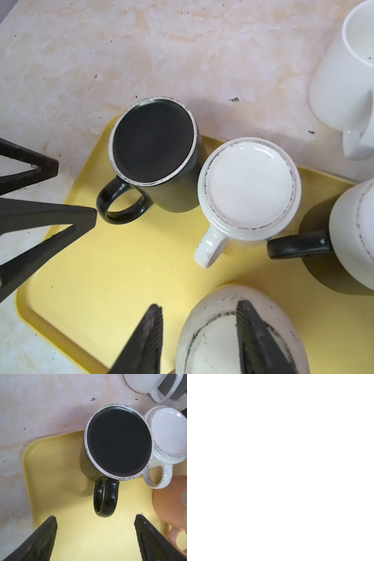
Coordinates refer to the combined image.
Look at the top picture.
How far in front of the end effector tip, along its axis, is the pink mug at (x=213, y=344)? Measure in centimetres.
2.0
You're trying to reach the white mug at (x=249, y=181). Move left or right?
right
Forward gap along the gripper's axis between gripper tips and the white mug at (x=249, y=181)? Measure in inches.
3.9
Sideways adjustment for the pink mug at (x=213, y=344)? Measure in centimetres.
1.0 to the right
